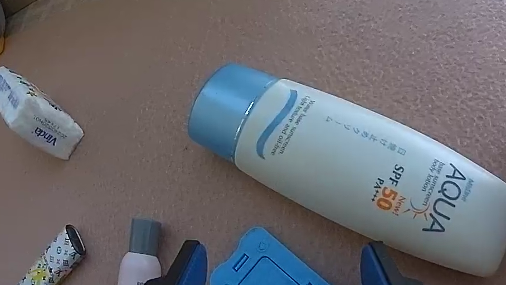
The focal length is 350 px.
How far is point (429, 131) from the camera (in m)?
0.144
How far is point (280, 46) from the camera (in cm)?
18.0
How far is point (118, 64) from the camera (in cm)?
21.2
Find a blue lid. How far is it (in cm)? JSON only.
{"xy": [219, 111], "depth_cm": 14.1}
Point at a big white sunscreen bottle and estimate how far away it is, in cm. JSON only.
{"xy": [350, 163], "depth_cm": 12.1}
